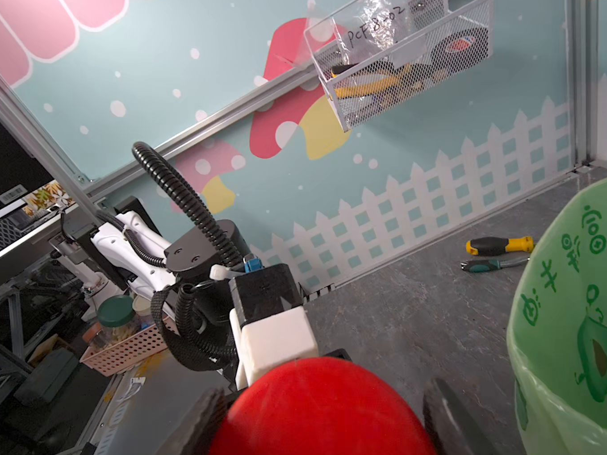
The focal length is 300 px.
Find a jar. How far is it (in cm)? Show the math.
Location: (116, 315)
Opposite edges: (107, 299), (120, 341)
Span in pixels = sqrt((120 - 107)^2 + (341 - 299)^2) = 44 px
True span: about 10.8 cm
Depth = focal length * true span / span in pixels = 300 * 10.8 / 44 = 73.6 cm
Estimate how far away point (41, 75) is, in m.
0.540
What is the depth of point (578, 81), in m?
0.613
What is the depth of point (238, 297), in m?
0.146
